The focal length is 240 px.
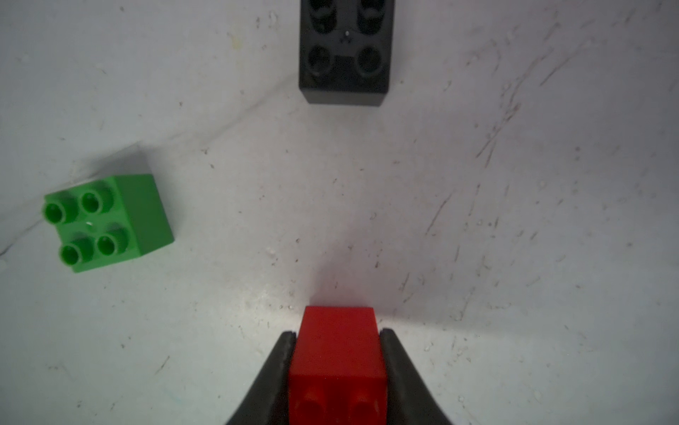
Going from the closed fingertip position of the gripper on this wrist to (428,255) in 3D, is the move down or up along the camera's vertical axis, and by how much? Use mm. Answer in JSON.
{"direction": "up", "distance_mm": 30}

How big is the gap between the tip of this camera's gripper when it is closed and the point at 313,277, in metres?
0.030

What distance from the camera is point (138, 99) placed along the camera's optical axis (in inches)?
4.23

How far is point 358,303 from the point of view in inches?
4.60

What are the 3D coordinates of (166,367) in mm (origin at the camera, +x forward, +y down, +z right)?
(127, 79, -90)

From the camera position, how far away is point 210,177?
0.364ft

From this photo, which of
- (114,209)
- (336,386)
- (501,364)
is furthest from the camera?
(501,364)

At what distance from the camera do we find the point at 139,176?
0.106 meters

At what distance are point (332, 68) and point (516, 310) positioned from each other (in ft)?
0.426

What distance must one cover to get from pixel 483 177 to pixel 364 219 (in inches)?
2.17

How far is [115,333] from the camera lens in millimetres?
125

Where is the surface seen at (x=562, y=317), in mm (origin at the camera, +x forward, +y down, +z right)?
(113, 48, 107)

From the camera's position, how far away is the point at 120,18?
0.338ft

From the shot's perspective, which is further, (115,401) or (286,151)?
(115,401)

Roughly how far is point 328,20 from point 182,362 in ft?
0.537

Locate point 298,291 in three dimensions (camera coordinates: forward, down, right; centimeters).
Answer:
(11.7, 3.8, -1.8)

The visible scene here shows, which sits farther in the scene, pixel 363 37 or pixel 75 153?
pixel 75 153

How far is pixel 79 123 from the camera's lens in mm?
110

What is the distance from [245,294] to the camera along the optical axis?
0.119m

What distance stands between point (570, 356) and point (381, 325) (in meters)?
0.092

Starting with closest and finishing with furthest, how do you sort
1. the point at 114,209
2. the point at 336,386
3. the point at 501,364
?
the point at 336,386 → the point at 114,209 → the point at 501,364

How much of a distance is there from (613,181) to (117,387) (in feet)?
0.859

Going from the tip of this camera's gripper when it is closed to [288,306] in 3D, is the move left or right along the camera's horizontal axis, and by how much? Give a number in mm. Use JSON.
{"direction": "left", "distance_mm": 24}

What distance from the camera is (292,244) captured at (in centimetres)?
11.4

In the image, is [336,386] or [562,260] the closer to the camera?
[336,386]

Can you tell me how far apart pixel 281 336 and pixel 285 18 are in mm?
119

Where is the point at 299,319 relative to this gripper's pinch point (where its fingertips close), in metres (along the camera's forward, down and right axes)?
(0.024, 0.001, -0.019)
